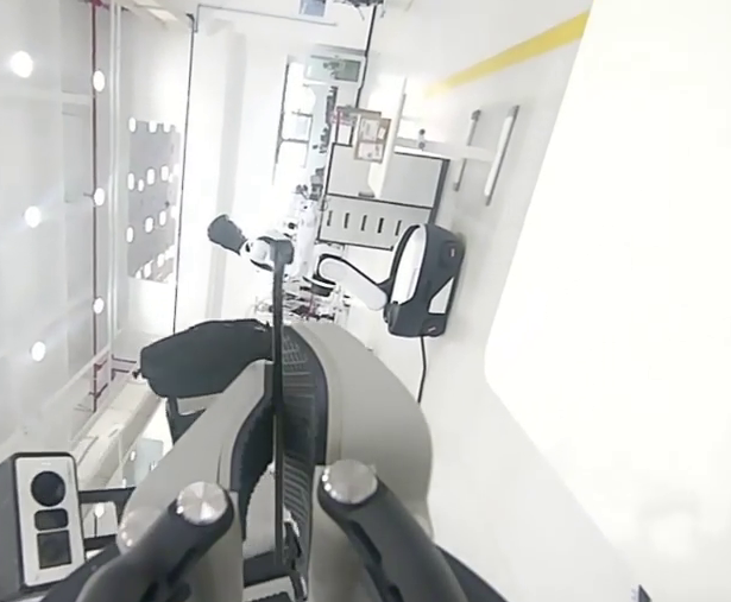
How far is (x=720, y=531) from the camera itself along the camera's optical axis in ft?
1.124

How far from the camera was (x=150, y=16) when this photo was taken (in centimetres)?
729.2

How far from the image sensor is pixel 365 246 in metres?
3.931

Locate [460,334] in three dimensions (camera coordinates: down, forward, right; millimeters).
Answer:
(209, 3101, 497)

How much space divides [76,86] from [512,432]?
7.245m

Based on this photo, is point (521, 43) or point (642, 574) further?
point (521, 43)

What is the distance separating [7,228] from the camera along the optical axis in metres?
5.607

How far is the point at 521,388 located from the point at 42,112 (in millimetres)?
7281

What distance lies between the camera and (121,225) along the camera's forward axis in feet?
24.660

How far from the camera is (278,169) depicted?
766.0 cm

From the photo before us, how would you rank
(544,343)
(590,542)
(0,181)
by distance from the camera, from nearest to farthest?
(544,343) < (590,542) < (0,181)

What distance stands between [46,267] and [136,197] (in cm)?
178.7

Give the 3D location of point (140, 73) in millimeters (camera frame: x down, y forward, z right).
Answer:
(-3176, 7329, -3209)

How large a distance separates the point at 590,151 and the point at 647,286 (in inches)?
7.72

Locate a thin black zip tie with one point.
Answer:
(278, 325)

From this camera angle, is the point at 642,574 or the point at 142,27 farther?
the point at 142,27

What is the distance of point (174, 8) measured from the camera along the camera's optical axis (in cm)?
737.3

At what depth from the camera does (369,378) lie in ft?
0.344
